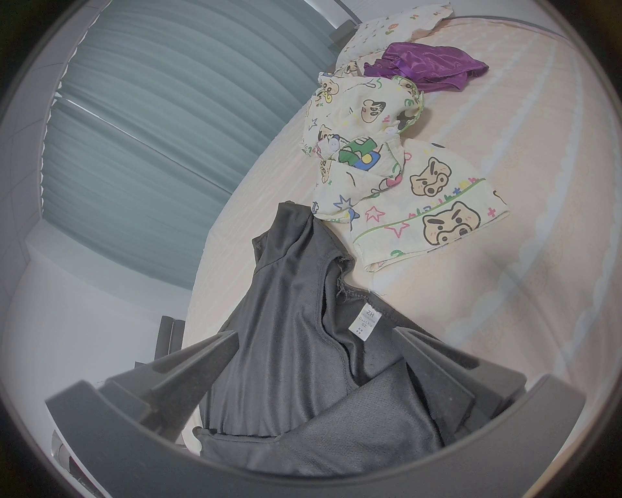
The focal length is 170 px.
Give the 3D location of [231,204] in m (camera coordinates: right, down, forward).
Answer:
(-0.497, -0.280, 0.974)

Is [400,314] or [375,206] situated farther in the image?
[375,206]

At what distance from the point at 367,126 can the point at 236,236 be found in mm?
514

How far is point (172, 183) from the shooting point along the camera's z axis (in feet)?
3.997

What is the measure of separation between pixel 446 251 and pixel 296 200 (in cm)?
28.5

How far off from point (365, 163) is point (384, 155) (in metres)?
0.024

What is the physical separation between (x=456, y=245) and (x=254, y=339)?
29.5cm

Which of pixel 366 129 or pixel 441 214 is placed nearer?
pixel 441 214

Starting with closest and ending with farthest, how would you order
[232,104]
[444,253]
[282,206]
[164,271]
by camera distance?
[444,253]
[282,206]
[232,104]
[164,271]

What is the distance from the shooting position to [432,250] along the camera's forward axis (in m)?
0.131

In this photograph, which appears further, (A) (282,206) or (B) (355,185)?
(A) (282,206)

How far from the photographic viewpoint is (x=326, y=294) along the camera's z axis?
0.164 metres

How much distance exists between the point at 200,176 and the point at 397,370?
1.751 meters

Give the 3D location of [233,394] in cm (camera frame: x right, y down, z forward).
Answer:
(-13.8, 25.6, 22.4)

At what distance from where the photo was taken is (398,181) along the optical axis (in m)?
0.174

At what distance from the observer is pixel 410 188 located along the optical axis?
0.165 meters

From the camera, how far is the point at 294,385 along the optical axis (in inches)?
6.26

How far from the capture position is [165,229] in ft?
4.868

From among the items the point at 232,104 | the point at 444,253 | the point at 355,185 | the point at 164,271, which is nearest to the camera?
the point at 444,253

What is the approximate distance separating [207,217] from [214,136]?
0.801 meters

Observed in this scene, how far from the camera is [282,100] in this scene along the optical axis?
106.3 centimetres

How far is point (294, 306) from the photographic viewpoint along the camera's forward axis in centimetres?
21.3

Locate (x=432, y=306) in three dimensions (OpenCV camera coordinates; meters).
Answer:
(0.098, 0.046, 0.113)
